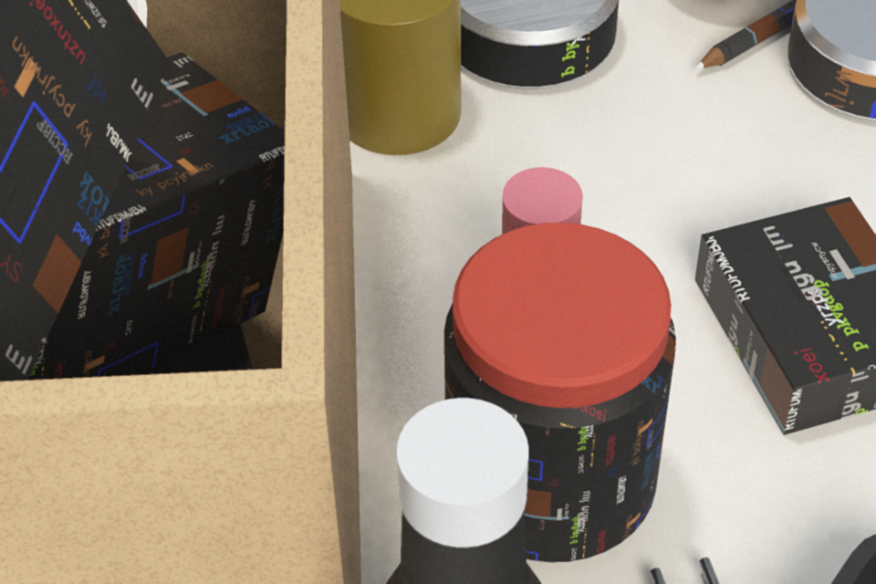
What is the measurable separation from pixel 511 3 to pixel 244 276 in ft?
0.772

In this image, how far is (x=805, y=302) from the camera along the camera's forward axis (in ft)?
2.247

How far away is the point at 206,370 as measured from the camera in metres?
0.640

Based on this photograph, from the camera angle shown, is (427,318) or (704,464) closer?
(704,464)

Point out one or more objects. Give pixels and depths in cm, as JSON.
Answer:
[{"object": "box", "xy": [798, 308], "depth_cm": 68.3}]

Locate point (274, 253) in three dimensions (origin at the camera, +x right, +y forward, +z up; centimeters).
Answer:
(-6.1, 64.4, 1.5)

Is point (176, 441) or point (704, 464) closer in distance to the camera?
point (176, 441)

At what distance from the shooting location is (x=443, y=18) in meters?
0.738

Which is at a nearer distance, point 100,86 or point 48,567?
point 48,567

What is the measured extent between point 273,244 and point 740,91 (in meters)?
0.278

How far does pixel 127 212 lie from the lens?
562mm

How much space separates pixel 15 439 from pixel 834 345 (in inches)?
14.12

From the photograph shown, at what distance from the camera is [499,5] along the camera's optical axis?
0.802 metres

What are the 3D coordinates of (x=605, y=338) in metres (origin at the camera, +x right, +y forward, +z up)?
(0.056, 0.572, -0.015)

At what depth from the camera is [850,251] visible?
703 mm

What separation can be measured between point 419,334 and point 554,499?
0.440 feet

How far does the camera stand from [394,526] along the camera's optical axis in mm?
653

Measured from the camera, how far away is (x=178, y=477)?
437 millimetres
